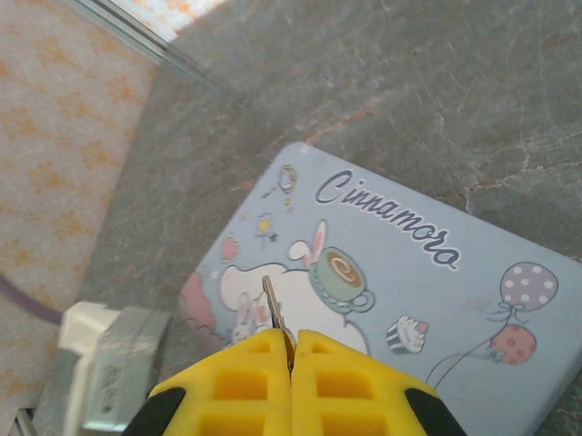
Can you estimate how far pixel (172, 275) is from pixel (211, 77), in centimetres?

28.6 cm

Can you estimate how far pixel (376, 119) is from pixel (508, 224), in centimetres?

13.1 cm

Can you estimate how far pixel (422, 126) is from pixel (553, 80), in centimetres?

7.8 cm

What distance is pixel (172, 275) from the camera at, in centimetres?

41.2 cm

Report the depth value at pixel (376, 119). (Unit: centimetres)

28.2 cm

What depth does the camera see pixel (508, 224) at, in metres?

0.195 m

